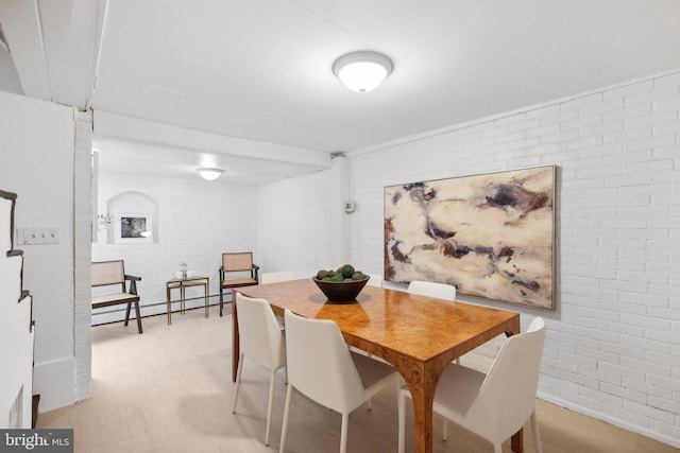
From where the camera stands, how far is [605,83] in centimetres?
214

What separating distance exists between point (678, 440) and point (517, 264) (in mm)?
1328

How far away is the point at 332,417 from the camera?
7.30 ft

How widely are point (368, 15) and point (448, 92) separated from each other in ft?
3.51

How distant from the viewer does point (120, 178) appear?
4.64m

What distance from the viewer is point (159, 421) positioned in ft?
7.10

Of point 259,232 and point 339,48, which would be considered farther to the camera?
point 259,232

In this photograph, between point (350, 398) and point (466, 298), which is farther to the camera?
point (466, 298)

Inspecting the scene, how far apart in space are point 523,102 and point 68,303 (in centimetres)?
380

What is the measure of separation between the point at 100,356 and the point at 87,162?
2027 millimetres

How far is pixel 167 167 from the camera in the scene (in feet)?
14.0

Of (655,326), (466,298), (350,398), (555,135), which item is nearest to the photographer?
(350,398)

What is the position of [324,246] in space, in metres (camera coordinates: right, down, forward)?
(-0.21, 0.28, 4.40)

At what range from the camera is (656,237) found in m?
2.01

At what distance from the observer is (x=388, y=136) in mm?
3445

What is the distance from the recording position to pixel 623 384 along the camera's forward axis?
213 cm

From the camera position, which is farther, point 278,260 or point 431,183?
point 278,260

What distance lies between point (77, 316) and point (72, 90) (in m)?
1.66

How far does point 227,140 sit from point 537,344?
3.14m

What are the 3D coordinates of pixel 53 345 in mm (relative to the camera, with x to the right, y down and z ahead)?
(-2119, 880, 2367)

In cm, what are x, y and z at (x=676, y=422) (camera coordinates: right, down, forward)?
(204, 119, 194)

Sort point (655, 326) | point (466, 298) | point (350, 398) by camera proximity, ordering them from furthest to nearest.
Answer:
1. point (466, 298)
2. point (655, 326)
3. point (350, 398)

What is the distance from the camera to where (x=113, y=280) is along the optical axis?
423 cm
